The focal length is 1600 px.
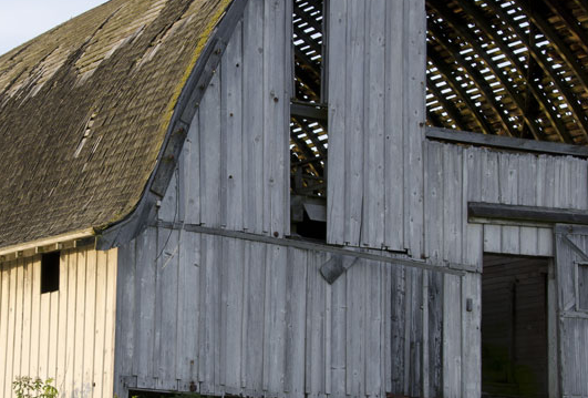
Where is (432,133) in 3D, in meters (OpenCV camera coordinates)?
(1.91, -0.90, 22.16)

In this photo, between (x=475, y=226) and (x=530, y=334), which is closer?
(x=475, y=226)

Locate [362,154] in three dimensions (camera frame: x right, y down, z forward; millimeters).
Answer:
(915, -590, 21372)

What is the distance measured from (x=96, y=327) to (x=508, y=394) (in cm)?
812

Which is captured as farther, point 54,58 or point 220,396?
point 54,58

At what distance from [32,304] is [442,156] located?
591 centimetres

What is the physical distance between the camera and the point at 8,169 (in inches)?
888

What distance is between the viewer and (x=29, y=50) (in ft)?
93.7

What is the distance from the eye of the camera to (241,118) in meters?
20.4

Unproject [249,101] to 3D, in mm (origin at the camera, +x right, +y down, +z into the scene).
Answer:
(-566, -1243, 20470)

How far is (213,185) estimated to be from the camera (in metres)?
20.0

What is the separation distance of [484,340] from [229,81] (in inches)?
368

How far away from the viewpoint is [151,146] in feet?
63.4

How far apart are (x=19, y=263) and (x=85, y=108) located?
2275 millimetres

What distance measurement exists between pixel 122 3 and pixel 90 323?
811cm

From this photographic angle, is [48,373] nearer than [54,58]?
Yes

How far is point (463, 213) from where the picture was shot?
2210 centimetres

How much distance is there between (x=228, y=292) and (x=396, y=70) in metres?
4.14

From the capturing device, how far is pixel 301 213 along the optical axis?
68.8 feet

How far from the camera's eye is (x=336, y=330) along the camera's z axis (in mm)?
20747

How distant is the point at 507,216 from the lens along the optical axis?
22.3 metres
